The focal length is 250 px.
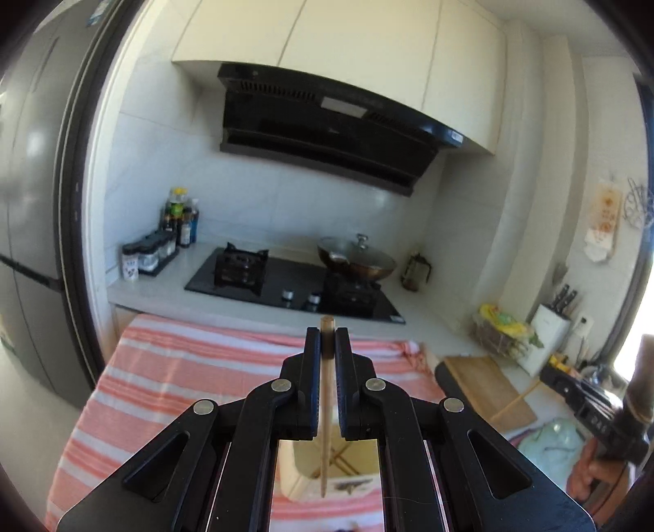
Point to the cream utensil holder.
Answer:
[294, 479]

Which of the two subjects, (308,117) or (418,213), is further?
(418,213)

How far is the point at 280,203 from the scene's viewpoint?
3.689 feet

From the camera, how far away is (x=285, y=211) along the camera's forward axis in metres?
1.141

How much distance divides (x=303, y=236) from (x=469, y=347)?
877 mm

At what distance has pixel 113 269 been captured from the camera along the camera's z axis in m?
0.581

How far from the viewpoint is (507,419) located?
43.0 cm

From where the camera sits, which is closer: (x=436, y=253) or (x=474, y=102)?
(x=474, y=102)

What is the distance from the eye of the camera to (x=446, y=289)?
1025 millimetres

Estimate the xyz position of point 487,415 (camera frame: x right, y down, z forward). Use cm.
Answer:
(39.7, 35.0, 44.5)

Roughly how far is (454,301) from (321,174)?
2.669 feet

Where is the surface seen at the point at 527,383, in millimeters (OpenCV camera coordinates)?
(716, 397, 611)

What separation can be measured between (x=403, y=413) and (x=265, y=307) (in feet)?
2.315

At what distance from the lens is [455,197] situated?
1042 millimetres

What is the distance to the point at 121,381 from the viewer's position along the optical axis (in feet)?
1.220

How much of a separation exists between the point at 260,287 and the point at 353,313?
0.329 m

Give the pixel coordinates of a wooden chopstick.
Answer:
(326, 430)

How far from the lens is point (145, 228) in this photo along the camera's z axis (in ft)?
2.515

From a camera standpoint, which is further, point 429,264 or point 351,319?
point 429,264
